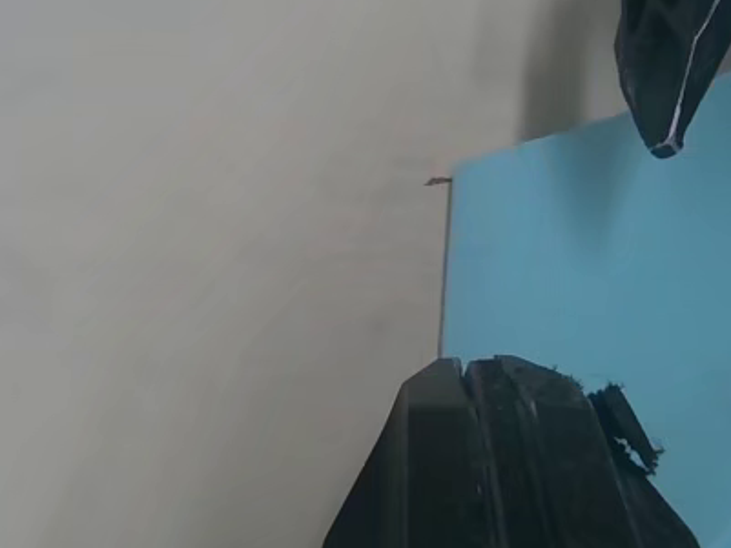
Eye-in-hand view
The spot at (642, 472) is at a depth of 69 millimetres.
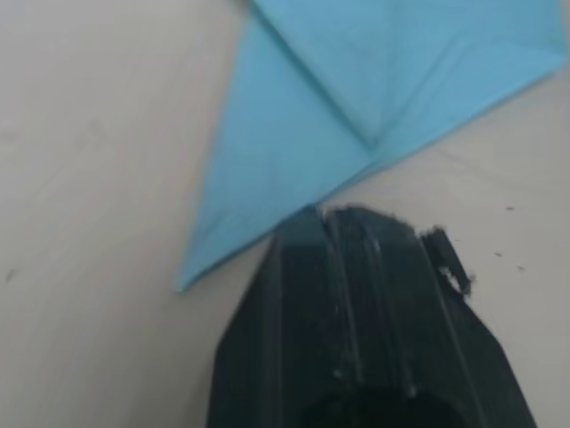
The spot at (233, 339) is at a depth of 68 millimetres.
